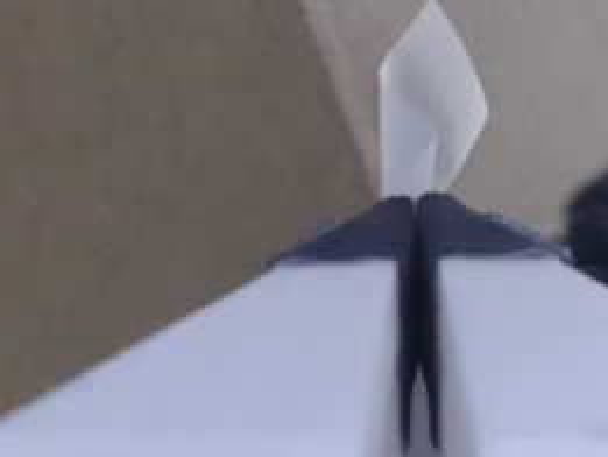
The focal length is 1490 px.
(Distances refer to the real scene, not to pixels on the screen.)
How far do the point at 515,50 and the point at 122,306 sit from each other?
0.066m

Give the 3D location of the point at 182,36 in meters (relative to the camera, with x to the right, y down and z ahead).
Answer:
(-0.015, -0.024, 0.190)

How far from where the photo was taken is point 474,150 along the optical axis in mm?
193

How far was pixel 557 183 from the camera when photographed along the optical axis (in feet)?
0.676

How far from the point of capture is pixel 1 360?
0.726ft

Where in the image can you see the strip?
[432, 87]

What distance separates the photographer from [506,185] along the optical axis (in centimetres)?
19.6

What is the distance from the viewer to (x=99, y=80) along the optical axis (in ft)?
0.655

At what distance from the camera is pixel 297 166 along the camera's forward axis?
0.598 feet

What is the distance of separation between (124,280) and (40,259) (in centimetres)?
1.6

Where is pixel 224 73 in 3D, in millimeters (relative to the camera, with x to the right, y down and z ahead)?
(-10, -19, 187)

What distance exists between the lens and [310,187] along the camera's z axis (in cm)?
18.1

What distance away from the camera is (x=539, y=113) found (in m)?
0.209
